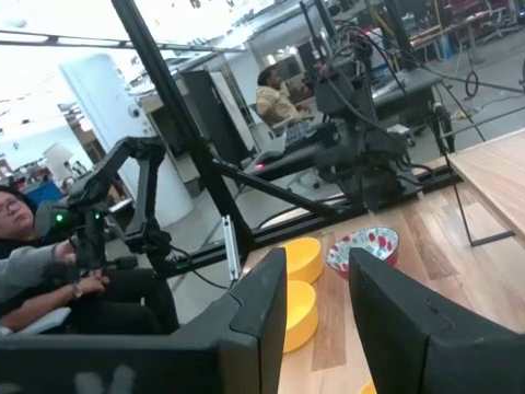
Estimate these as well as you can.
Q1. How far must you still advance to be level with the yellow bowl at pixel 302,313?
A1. roughly 12.3 inches

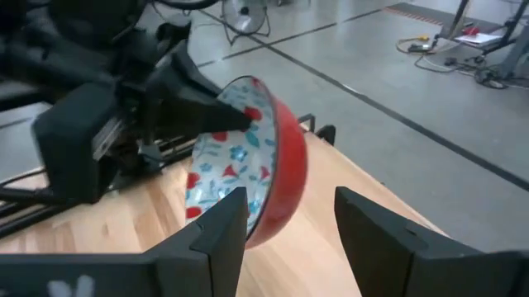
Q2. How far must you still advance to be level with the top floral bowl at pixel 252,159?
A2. roughly 4.2 inches

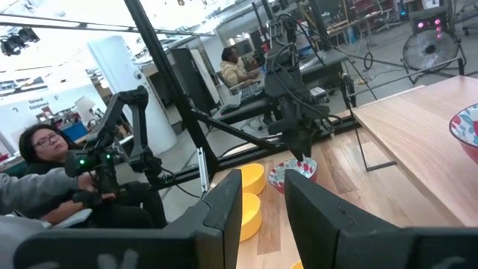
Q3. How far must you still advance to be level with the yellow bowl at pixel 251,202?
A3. roughly 14.0 inches

